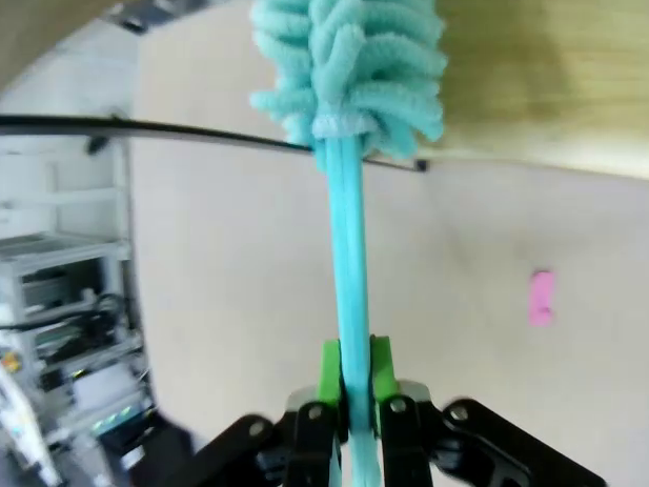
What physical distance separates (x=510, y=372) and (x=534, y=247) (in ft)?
0.39

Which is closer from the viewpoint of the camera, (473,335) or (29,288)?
(473,335)

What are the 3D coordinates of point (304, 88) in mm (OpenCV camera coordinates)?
(-7, -51, 119)

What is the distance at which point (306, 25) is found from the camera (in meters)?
0.11

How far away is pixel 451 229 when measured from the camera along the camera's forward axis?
32.5 cm

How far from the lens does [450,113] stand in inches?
6.39

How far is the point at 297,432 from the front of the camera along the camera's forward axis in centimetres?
9.5

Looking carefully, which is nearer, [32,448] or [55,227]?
[32,448]

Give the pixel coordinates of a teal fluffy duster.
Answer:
[346, 54]

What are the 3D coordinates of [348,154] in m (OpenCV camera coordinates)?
(0.007, -0.027, 0.115)

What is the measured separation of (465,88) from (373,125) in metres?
0.07

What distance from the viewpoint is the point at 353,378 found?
4.79 inches

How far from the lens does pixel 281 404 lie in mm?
438

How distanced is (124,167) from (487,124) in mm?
1986

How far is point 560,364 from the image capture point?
293 mm

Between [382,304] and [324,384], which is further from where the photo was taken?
[382,304]

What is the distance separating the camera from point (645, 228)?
24.6 cm

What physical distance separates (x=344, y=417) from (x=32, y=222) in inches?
122.42
